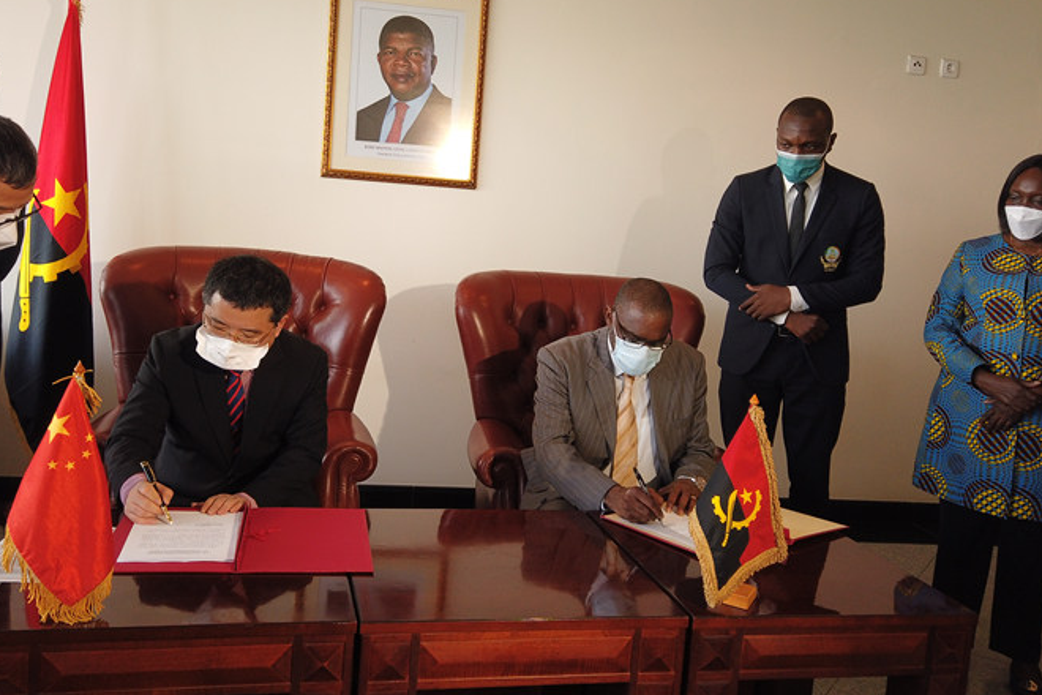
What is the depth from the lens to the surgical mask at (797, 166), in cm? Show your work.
Edges: (776, 164), (822, 164)
Actual size parallel to the image plane ≈ 13.9 cm
Size in the image = 822 − 776 = 46 px
Focal length ≈ 950 px
Distance from the camera = focal length × actual size ÷ size in the image = 950 × 13.9 ÷ 46 = 287.1 cm
